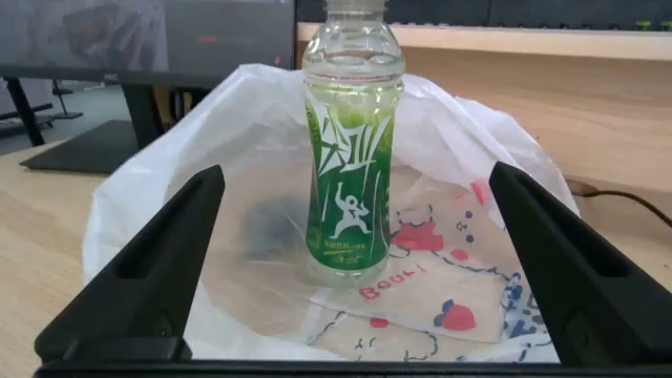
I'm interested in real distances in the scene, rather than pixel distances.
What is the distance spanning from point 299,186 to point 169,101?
0.42m

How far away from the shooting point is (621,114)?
1.396 feet

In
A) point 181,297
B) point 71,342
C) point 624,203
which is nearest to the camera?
point 71,342

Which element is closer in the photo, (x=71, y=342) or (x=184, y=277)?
(x=71, y=342)

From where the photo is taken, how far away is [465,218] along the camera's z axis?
34.1cm

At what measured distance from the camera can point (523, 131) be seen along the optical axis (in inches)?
11.94

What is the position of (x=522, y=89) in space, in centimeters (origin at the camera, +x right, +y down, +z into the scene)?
(25.2, -12.9, 45.6)

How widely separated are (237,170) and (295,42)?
0.23 meters

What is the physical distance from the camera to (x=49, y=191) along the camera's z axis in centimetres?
43.0

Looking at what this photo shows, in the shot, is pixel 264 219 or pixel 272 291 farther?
pixel 264 219

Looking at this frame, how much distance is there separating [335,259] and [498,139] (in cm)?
18.0

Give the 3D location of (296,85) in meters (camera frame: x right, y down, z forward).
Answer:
(-0.027, -0.077, 0.263)

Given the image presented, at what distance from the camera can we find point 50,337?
0.201ft

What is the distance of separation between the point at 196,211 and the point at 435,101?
10.59 inches

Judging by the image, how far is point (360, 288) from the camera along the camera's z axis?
0.937 ft

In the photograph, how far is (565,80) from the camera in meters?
0.43

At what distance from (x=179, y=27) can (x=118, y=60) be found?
98 mm

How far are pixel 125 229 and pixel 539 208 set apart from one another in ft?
0.57

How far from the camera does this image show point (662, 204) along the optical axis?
1.343 ft

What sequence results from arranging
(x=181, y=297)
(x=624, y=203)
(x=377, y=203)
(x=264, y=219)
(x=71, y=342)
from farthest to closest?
(x=624, y=203)
(x=264, y=219)
(x=377, y=203)
(x=181, y=297)
(x=71, y=342)

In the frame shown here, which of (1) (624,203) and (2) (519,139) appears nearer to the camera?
(2) (519,139)

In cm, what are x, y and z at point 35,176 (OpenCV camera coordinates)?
(-39.9, -1.4, 46.4)

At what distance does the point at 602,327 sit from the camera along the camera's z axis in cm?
7.1
